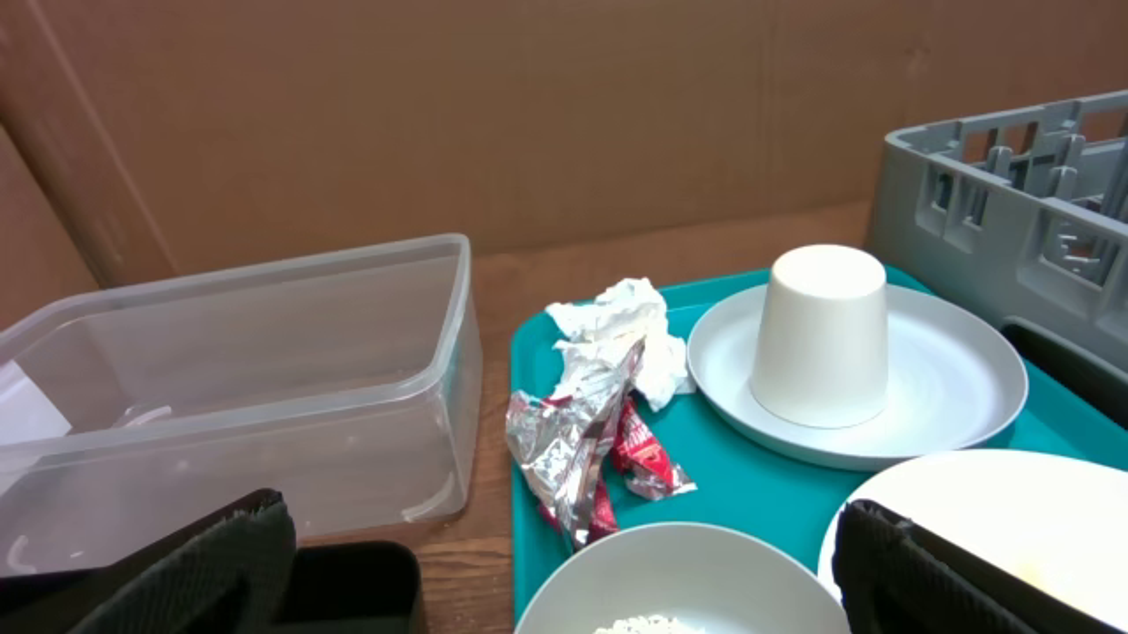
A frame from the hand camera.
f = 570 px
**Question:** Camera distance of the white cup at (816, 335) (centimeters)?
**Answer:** 29.7

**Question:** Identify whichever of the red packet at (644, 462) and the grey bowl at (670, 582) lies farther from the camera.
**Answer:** red packet

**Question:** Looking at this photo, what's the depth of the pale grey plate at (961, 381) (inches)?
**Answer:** 13.3

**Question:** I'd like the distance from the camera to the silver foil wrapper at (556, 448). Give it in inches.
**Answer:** 11.3

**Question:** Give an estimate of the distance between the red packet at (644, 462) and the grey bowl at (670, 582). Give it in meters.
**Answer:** 0.079

